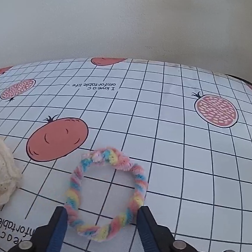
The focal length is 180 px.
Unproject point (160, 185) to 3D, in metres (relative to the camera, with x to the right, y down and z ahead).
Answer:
(0.029, 0.047, 0.139)

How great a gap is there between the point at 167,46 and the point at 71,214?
37.4 centimetres

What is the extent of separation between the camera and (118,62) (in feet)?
1.037

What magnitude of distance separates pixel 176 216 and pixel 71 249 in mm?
81

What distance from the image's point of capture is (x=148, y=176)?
14.6cm

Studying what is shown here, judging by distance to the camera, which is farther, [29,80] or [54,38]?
[54,38]

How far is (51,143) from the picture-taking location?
0.177 meters

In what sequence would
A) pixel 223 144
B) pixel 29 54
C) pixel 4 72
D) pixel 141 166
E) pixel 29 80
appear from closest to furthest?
1. pixel 141 166
2. pixel 223 144
3. pixel 29 80
4. pixel 4 72
5. pixel 29 54

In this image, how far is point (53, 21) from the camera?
1.229ft

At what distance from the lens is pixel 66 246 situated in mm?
102

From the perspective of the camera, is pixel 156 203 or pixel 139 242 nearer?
pixel 139 242

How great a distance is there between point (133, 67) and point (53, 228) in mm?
273

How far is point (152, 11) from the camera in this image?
32.5cm

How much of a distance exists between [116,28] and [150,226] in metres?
0.393

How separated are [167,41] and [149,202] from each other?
0.346 metres

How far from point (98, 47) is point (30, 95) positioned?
22.0 centimetres

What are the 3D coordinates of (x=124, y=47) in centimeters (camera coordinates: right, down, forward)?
(0.3, -18.4, 39.3)

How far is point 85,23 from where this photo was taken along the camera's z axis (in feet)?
1.210

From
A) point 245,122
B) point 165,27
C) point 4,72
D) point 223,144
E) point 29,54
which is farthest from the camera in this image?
point 29,54

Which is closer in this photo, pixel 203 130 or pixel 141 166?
pixel 141 166

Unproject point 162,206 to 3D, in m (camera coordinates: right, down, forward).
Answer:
(0.030, 0.059, 0.126)

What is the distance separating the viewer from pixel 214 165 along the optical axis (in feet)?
0.502

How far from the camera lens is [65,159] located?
161 millimetres
